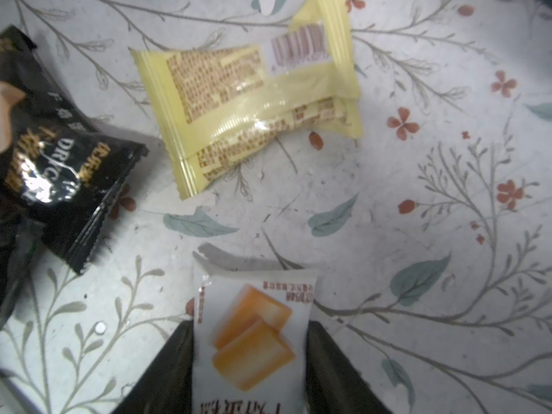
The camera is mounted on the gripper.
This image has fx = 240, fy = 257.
1. How far is the spot at x=3, y=222 from where the picture was taken? No need to be exact.
7 cm
2. Looking at this photo, what's the depth of the spot at x=419, y=218? No need to be exact.
12 cm
3. Can you measure the spot at x=324, y=352 to the spot at x=332, y=216? No need to be exact.
5 cm
4. Which would the camera see as farther away: the spot at x=324, y=352 or the spot at x=332, y=216?
the spot at x=332, y=216
